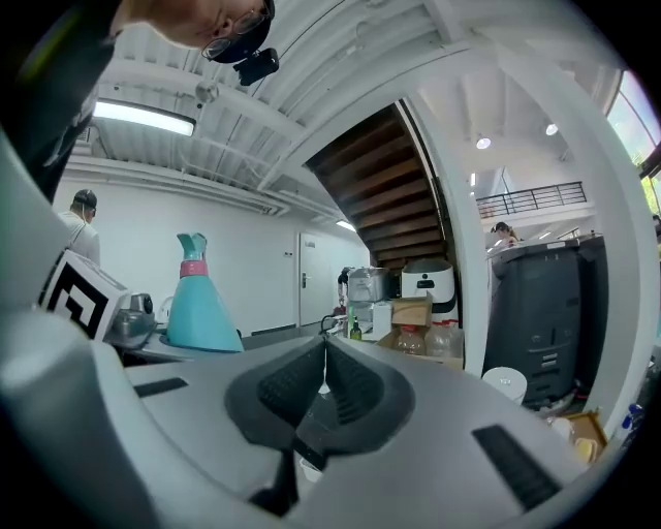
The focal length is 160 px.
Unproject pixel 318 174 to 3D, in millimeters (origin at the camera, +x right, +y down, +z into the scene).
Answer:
(-159, -1159, 1925)

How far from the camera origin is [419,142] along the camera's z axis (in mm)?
1492

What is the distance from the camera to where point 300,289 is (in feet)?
10.12

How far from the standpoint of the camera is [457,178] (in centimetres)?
65.7

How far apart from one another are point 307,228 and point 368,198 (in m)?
1.73

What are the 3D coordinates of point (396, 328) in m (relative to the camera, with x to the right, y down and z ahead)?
(0.590, 0.606, 1.282)

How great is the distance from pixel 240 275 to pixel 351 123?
99.65 inches

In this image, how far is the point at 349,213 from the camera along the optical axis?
2281 millimetres

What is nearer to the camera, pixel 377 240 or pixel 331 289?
pixel 377 240

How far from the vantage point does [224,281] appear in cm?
212.8

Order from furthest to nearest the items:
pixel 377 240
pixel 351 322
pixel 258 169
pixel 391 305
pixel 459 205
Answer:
1. pixel 377 240
2. pixel 258 169
3. pixel 351 322
4. pixel 391 305
5. pixel 459 205

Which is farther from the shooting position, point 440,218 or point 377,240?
point 377,240

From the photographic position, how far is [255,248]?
256.6cm

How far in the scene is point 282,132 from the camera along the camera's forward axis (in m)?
1.32

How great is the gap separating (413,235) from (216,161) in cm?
312.8

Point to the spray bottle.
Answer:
[201, 303]

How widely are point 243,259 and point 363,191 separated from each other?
2.12m

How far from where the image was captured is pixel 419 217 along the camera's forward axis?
1989 millimetres
